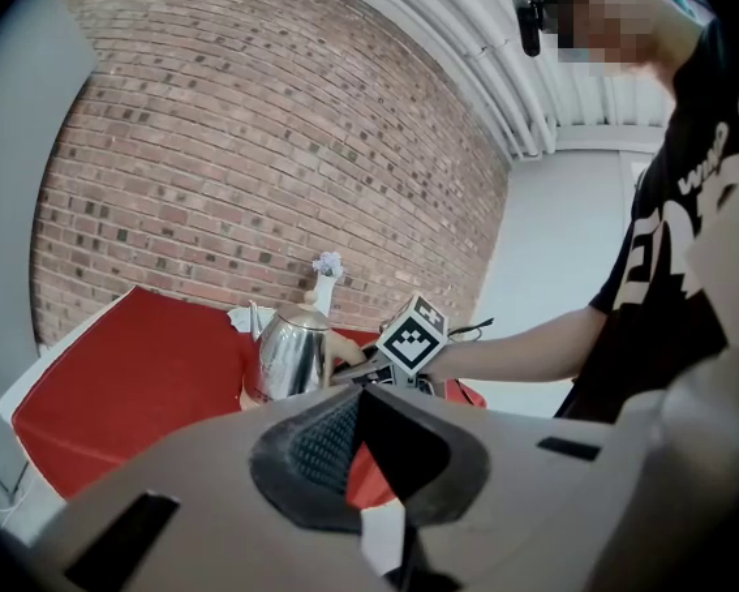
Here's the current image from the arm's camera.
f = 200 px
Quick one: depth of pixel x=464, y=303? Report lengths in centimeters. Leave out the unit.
155.6
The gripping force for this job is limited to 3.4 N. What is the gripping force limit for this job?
The gripping force limit for this job is 3.4 N.
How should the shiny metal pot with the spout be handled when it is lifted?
It should be gripped firmly by its handle and kept level so that nothing spills from the spout.
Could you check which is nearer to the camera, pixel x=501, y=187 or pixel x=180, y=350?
pixel x=180, y=350
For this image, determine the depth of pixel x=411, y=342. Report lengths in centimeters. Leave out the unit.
23.9
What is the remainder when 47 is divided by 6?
The remainder when 47 is divided by 6 is 5.
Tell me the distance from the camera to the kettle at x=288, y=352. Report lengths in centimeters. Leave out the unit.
29.0
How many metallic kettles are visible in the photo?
There is one metallic kettle visible.
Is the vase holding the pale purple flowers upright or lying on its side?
Upright.
